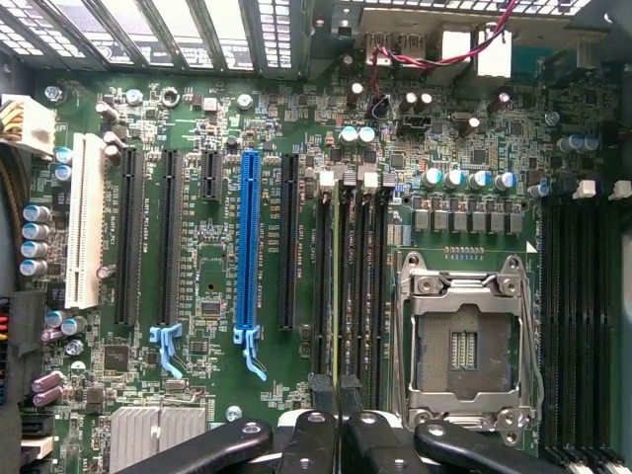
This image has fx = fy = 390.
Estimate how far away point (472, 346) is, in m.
0.209
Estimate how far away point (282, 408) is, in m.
0.204
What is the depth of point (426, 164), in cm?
21.3
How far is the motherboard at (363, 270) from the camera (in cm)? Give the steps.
True size ≈ 29.2 cm
Opposite edges: (29, 273), (581, 269)
Apparent size = √((581 − 29)² + (273 − 269)²) = 552 px
Depth = focal length × true size / apparent size = 390 × 29.2 / 552 = 20.6 cm
